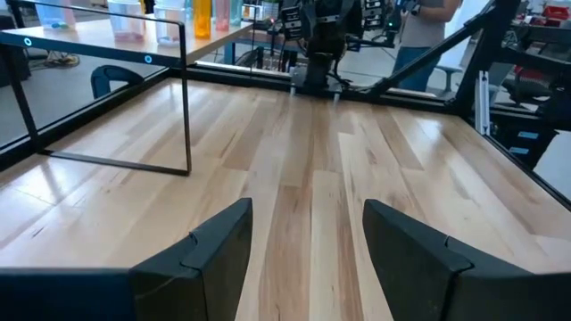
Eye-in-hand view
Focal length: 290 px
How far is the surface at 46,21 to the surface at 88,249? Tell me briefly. approx 276 mm
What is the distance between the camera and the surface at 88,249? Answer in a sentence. The depth is 264 mm.
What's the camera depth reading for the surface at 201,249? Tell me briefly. Roughly 66 mm from the viewpoint.
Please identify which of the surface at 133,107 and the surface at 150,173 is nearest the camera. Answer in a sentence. The surface at 150,173 sits closer.
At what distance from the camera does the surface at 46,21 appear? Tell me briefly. 337 mm, roughly.
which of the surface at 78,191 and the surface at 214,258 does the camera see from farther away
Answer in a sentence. The surface at 78,191 is further.
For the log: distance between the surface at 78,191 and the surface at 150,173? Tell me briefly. ~79 mm
